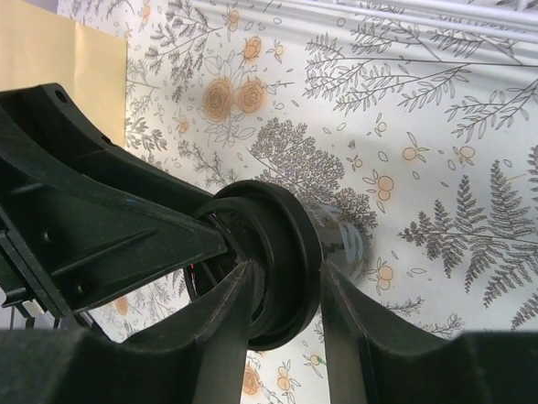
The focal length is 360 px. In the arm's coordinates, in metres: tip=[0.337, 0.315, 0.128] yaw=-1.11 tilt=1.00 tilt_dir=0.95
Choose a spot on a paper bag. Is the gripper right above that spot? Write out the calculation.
Paper bag: pixel (42, 46)
Where the gripper would land: (304, 266)
Error right in the image ≈ -0.313 m
Error up in the image ≈ 0.183 m
Image right, in the arm's axes = (cos(yaw), sin(yaw)) = (cos(-1.11), sin(-1.11)) = (0.445, -0.896)
Image up, in the arm's axes = (-sin(yaw), cos(yaw)) = (0.896, 0.445)
Move = error right × image right + error up × image up = -0.313 × (0.445, -0.896) + 0.183 × (0.896, 0.445) = (0.025, 0.362) m
Target = tip + move = (0.337, 0.315) + (0.025, 0.362) = (0.362, 0.677) m
Length of the move = √(0.025² + 0.362²) = 0.363 m
Lined up (within 0.02 m)? 0.363 ≥ 0.02, so no
